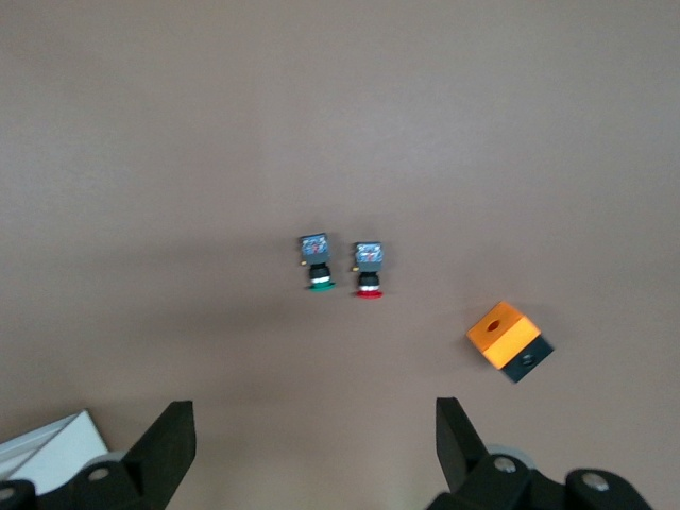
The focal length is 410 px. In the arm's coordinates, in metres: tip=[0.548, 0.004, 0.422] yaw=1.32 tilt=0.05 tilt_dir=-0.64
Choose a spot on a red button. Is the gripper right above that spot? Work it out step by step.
Red button: at (369, 279)
Where the gripper would land: (337, 250)
Offset right in the picture ≈ 0.044 m
Offset up in the picture ≈ -0.037 m
Picture right, in the arm's axes = (cos(yaw), sin(yaw)) = (cos(1.32), sin(1.32)) = (0.248, 0.969)
Picture up, in the arm's axes = (-sin(yaw), cos(yaw)) = (-0.969, 0.248)
Move = offset right × picture right + offset up × picture up = 0.044 × (0.248, 0.969) + (-0.037) × (-0.969, 0.248) = (0.047, 0.033) m
Target = tip + move = (0.548, 0.004) + (0.047, 0.033) = (0.595, 0.037) m
Length of the move = √(0.047² + 0.033²) = 0.057 m
Lined up (within 0.02 m)? 0.057 ≥ 0.02, so no
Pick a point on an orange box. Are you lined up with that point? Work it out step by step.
Orange box: at (498, 332)
Where the gripper would land: (337, 250)
Offset right in the picture ≈ 0.214 m
Offset up in the picture ≈ -0.102 m
Picture right, in the arm's axes = (cos(yaw), sin(yaw)) = (cos(1.32), sin(1.32)) = (0.248, 0.969)
Picture up, in the arm's axes = (-sin(yaw), cos(yaw)) = (-0.969, 0.248)
Move = offset right × picture right + offset up × picture up = 0.214 × (0.248, 0.969) + (-0.102) × (-0.969, 0.248) = (0.152, 0.182) m
Target = tip + move = (0.548, 0.004) + (0.152, 0.182) = (0.700, 0.186) m
Length of the move = √(0.152² + 0.182²) = 0.237 m
Lined up (within 0.02 m)? 0.237 ≥ 0.02, so no
